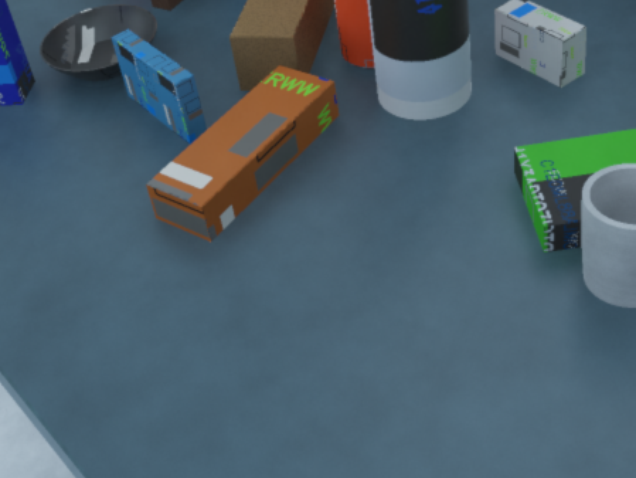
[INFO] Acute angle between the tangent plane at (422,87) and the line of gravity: 0°
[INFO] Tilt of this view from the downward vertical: 47°
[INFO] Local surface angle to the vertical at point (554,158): 90°
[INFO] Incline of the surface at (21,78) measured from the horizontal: 90°
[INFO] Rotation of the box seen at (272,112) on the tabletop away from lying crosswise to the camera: 55°
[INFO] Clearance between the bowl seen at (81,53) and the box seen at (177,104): 0.009 m
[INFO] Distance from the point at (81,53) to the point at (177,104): 0.167 m
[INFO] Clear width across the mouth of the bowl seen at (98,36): 0.092 m
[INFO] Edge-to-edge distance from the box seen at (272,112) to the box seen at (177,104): 0.024 m
